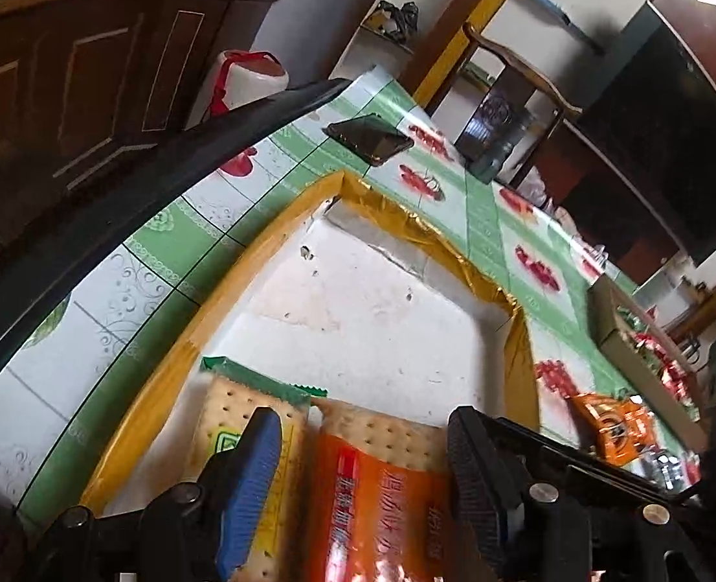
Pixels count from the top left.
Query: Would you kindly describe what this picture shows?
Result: A gripper is positioned over two packs of crackers in a shallow, white-lined box on a green and white patterned tablecloth, with a wooden chair and a large dark screen in the background.
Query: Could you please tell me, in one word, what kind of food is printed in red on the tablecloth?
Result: Fruit
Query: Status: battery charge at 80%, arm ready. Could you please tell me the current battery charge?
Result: It is 80%.
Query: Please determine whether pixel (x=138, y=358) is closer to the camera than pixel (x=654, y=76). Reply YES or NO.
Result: YES
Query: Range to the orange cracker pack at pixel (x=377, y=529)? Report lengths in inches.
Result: 5.1 in
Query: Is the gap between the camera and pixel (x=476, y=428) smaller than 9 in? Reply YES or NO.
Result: YES
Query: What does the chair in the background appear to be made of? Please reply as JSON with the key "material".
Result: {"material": "wood"}
